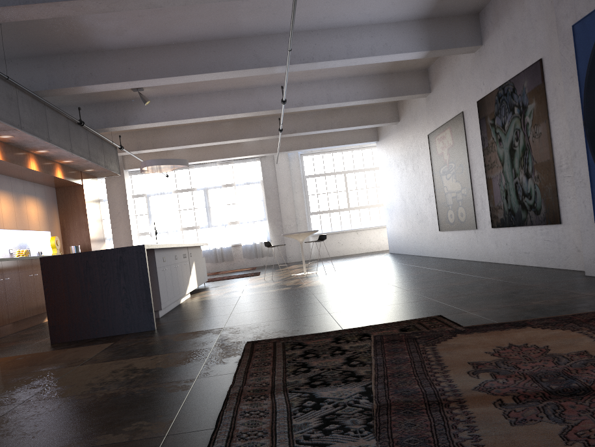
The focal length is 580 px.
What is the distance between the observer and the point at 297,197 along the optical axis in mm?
20324

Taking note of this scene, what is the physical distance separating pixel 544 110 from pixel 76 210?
29.4 feet

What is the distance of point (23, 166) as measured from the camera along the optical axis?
9062mm

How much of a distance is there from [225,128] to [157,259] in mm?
7577

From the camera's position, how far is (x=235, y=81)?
37.0 ft

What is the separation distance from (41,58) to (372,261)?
8.82 meters

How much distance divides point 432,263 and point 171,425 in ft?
29.3

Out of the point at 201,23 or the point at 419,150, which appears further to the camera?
the point at 419,150

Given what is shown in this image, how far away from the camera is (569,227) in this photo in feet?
23.2

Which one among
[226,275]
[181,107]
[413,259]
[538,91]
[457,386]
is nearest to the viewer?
[457,386]

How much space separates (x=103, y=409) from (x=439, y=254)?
34.0 feet

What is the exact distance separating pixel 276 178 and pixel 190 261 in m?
9.83

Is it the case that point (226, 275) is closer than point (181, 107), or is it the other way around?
point (181, 107)

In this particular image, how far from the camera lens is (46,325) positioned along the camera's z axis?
8.53m

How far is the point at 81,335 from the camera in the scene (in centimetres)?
639

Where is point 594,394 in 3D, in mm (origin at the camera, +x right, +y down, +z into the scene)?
(1222, 703, 2311)

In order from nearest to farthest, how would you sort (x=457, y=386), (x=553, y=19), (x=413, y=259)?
1. (x=457, y=386)
2. (x=553, y=19)
3. (x=413, y=259)

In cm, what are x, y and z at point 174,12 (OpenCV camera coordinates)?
(-162, -277, 775)

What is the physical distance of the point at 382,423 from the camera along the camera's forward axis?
90.0 inches

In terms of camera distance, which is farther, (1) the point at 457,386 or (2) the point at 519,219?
(2) the point at 519,219

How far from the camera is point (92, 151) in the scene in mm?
11148

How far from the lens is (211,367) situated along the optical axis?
3978mm

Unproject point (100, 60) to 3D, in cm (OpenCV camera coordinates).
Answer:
(-295, -244, 880)
